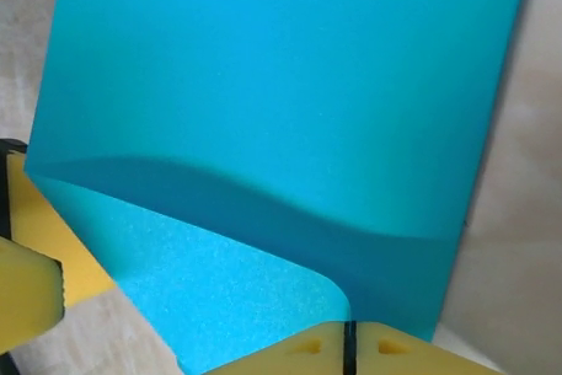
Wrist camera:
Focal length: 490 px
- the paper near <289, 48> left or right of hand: left
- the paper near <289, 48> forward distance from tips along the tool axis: 5 centimetres
